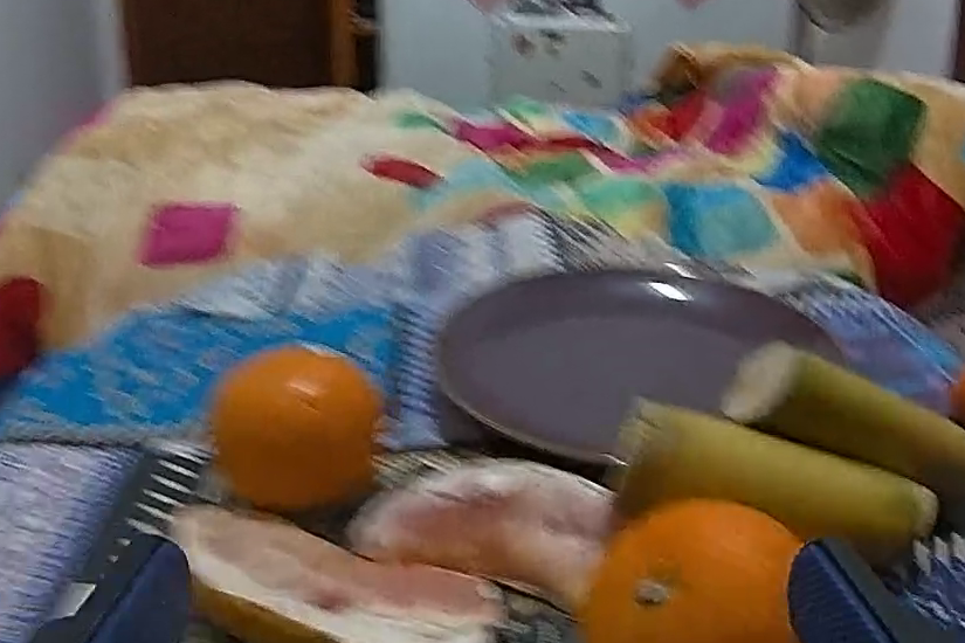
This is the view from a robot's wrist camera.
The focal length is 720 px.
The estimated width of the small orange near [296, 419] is 6.0 centimeters.
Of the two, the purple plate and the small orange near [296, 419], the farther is the purple plate.
